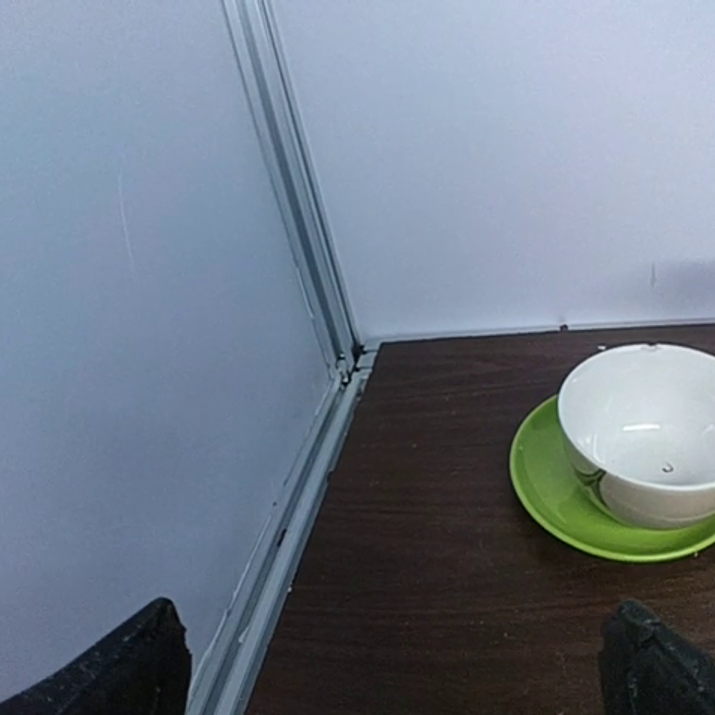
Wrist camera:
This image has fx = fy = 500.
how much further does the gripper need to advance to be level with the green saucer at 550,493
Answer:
Estimated 16.2 cm.
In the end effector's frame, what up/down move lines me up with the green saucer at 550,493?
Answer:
Move 9.1 cm down.
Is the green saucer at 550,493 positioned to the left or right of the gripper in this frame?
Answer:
Right, as far as I can tell.
